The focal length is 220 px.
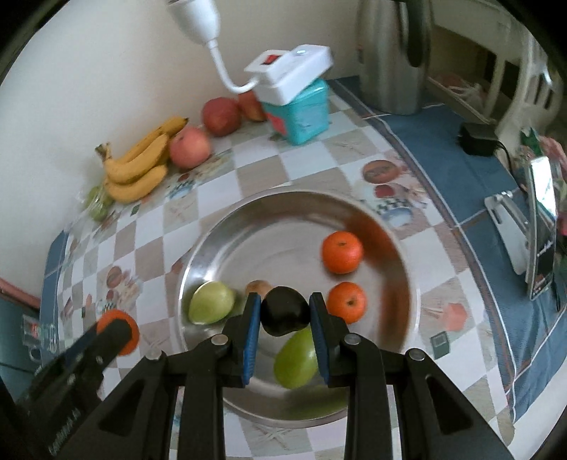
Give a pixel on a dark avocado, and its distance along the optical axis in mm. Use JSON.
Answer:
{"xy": [283, 311], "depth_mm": 112}

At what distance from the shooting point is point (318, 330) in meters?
0.09

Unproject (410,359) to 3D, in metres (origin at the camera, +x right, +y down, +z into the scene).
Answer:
(0.048, 0.044, 0.063)

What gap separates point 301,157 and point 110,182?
1.245 ft

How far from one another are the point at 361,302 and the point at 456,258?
0.13 meters

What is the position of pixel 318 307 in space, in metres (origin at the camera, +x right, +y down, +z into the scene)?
(0.018, 0.032, 0.105)

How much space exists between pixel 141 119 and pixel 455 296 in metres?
0.60

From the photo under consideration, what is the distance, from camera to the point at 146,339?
0.758ft

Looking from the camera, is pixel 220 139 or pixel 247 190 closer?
pixel 247 190

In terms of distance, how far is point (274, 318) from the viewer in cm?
11.2

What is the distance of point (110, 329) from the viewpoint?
0.10 metres

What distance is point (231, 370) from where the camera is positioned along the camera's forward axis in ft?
0.22

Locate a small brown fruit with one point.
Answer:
[259, 287]

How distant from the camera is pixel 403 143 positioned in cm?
25.7

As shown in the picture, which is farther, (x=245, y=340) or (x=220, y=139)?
(x=220, y=139)

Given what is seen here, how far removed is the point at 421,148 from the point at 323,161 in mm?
153

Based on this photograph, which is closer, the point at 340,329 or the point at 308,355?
the point at 340,329

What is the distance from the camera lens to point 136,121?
1.099ft

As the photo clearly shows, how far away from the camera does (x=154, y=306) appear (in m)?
0.25

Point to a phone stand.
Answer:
[539, 226]
